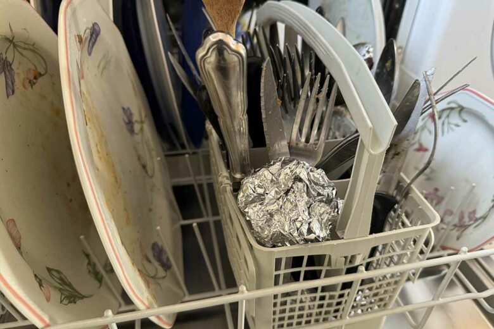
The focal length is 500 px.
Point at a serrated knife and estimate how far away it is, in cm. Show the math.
Location: (272, 114)
Opposite edges: (265, 61), (277, 157)
Size in the image = sqrt((277 - 265)**2 + (157 - 61)**2) = 97 px
Actual size ~ 7.3 cm
Depth = focal length * actual size / size in the image = 500 * 7.3 / 97 = 37.6 cm
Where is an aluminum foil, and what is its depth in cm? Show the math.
Location: (289, 203)
Opposite edges: (239, 192), (339, 214)
Size in the image = sqrt((339 - 239)**2 + (214 - 192)**2) = 102 px
Actual size ~ 7.5 cm
Depth = focal length * actual size / size in the image = 500 * 7.5 / 102 = 36.8 cm
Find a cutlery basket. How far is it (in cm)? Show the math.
Location: (322, 261)
Opposite edges: (227, 250), (417, 273)
Size in the image = sqrt((417 - 227)**2 + (273 - 250)**2) = 191 px
Actual size ~ 15.7 cm
Depth = focal length * actual size / size in the image = 500 * 15.7 / 191 = 41.1 cm
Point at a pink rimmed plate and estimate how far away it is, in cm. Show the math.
Location: (459, 169)
Opposite edges: (456, 94), (460, 247)
Size in the image = sqrt((460 - 456)**2 + (247 - 94)**2) = 153 px
Actual size ~ 15.3 cm
Depth = focal length * actual size / size in the image = 500 * 15.3 / 153 = 50.0 cm
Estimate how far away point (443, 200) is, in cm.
51.7
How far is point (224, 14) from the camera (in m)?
0.366
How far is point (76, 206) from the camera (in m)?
0.457
